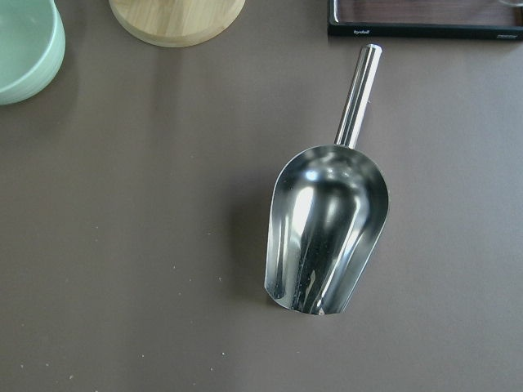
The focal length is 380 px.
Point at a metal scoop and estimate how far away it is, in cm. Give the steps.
Pixel: (329, 207)
Endpoints: (281, 172), (384, 184)
Apparent span = √((384 - 281)² + (184 - 172)²) = 104 px
Physical span ≈ 8.5 cm
Distance from the camera = focal length × physical span / apparent span = 380 × 8.5 / 104 = 31.1 cm
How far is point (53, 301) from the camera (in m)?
0.341
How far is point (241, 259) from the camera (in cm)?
34.6
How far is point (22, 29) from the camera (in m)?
0.383
